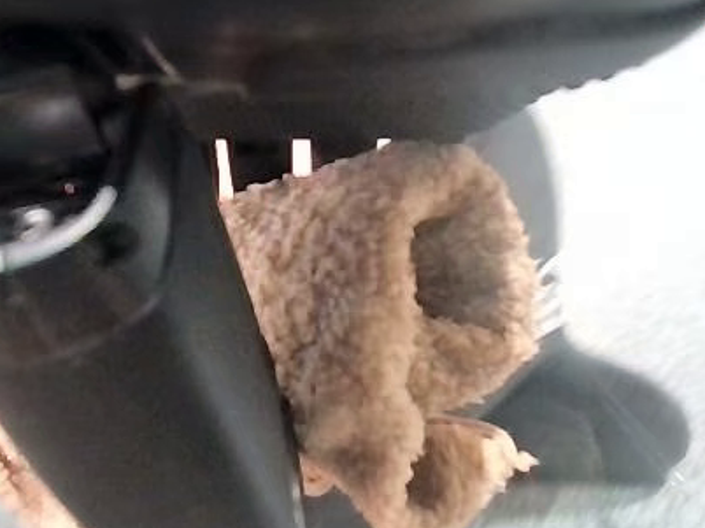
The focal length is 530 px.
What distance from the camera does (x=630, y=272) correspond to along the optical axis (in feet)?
1.90

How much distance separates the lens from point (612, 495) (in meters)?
0.43

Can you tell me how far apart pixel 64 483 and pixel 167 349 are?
0.03 meters

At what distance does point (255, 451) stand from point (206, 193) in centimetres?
3.7

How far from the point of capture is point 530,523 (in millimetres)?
433

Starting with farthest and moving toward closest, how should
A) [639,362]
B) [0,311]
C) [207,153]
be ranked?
1. [639,362]
2. [207,153]
3. [0,311]

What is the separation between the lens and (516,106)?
7.3cm

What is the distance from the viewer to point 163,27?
0.170 feet

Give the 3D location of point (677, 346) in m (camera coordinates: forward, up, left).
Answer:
(0.496, -0.074, -0.284)

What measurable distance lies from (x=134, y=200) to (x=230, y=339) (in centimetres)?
2.4

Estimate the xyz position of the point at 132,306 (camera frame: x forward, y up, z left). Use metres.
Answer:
(0.054, -0.005, 0.024)

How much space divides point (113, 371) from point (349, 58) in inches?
1.72

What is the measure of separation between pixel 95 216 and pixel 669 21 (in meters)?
0.06

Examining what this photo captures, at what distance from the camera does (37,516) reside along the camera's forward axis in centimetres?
11.3

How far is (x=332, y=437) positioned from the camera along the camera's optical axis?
7.8cm

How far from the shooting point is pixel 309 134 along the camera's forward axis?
2.98 inches

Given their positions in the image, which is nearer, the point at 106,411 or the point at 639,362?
the point at 106,411

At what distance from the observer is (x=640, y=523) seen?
40.5 cm

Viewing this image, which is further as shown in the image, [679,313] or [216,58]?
[679,313]

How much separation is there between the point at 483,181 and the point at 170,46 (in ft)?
0.16

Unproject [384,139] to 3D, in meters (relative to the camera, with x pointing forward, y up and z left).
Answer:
(0.078, 0.018, -0.004)

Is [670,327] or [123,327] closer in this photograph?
[123,327]

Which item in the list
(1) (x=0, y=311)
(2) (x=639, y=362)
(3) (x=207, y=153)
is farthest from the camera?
(2) (x=639, y=362)
